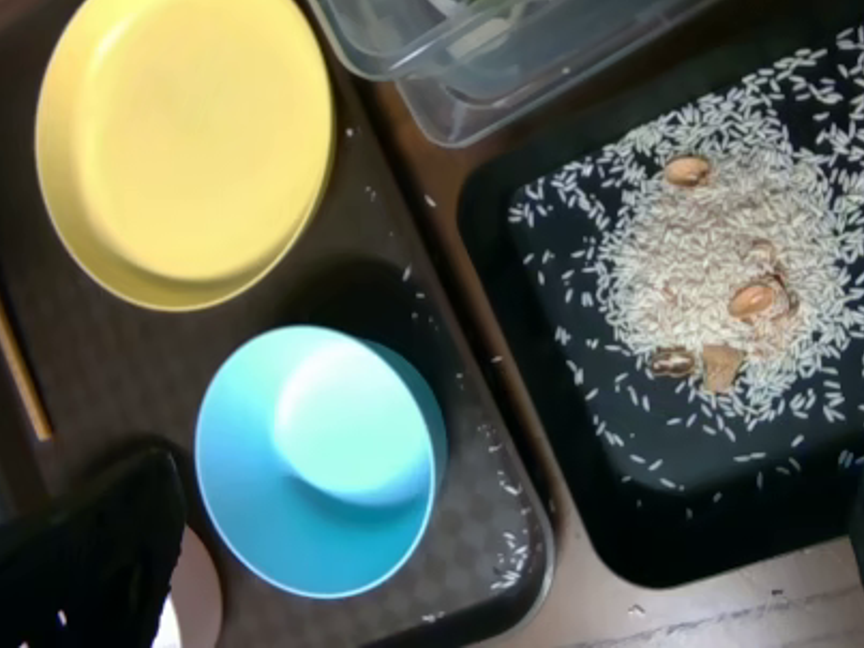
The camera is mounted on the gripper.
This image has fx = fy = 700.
Query: Is the gripper more to the left than the blue bowl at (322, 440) is? Format: JSON
Result: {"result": false}
Query: How far do the arm's fingertips sit from the brown tray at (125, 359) (millimeters)? A rough figure will do. Format: JSON
Result: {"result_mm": 365}
Query: What is the remaining forward travel for the fingers to reach the blue bowl (millimeters)? A rough figure will do. Format: JSON
Result: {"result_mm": 209}
